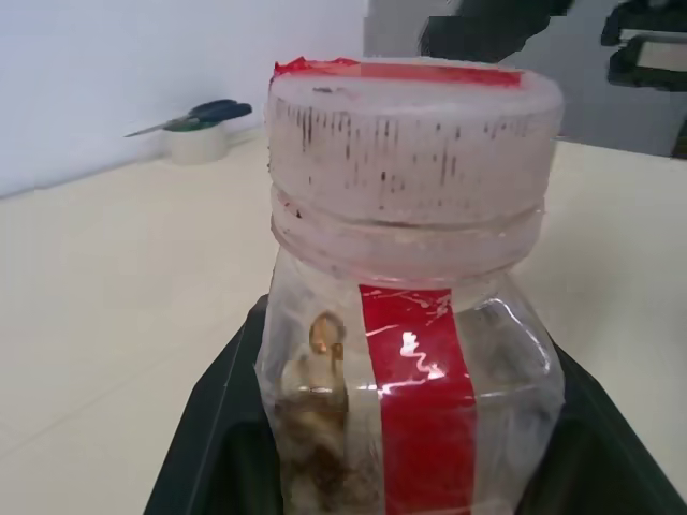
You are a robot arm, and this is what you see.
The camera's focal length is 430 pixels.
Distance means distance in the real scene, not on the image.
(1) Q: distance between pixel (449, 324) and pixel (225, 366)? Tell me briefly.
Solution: Straight-line distance, pixel (449, 324) to pixel (225, 366): 3.6cm.
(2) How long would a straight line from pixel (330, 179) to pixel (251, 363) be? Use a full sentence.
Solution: The Euclidean distance from pixel (330, 179) to pixel (251, 363) measures 3.2cm.
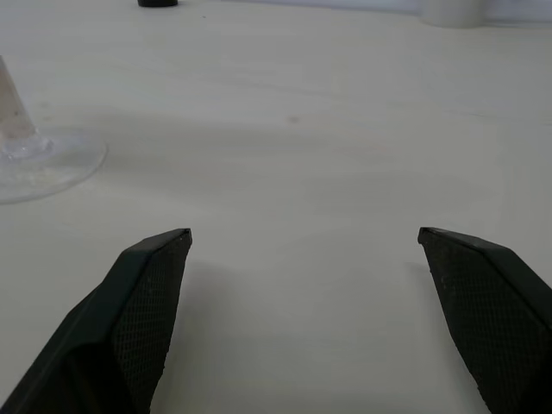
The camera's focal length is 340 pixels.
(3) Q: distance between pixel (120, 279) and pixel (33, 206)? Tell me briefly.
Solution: Straight-line distance, pixel (120, 279) to pixel (33, 206): 11.5cm.
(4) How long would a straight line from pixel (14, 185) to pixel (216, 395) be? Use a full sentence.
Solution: The Euclidean distance from pixel (14, 185) to pixel (216, 395) measures 14.6cm.
